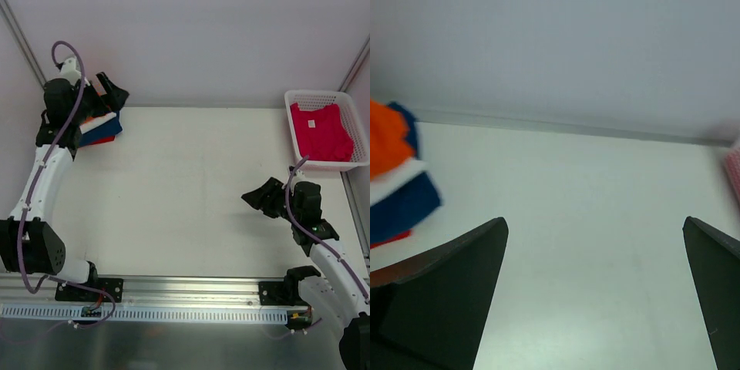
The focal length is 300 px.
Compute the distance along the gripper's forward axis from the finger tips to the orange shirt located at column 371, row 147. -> About 5.7 inches
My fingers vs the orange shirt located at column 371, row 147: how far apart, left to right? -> Left by 8.4 inches
